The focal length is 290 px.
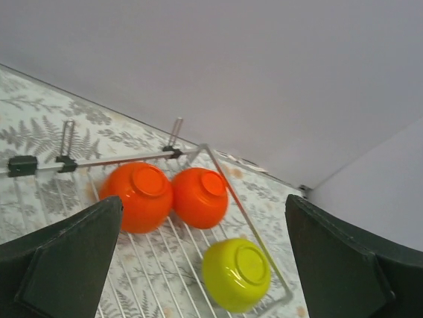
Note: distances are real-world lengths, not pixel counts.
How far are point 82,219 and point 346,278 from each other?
9.0 centimetres

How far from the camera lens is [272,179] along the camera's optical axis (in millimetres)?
747

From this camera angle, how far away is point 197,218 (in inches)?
18.02

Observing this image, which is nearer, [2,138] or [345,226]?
[345,226]

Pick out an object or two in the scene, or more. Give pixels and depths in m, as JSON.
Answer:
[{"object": "lime bowl", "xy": [237, 274], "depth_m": 0.404}]

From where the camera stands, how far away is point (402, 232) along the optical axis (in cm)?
58.1

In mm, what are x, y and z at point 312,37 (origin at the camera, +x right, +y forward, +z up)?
(172, 503, 206)

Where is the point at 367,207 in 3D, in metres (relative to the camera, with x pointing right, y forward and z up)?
(0.355, 0.666, -0.109)

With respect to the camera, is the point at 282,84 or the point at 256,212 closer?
the point at 282,84

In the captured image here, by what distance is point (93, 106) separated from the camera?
56.9cm

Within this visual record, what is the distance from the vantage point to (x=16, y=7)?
45.5 cm

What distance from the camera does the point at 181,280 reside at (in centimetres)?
45.5

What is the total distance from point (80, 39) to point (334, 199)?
0.673 metres

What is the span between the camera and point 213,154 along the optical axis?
1.727 feet

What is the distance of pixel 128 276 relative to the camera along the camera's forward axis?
16.21 inches

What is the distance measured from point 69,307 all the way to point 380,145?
0.756 m

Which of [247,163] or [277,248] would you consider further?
[247,163]

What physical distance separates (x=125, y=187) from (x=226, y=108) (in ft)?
1.012
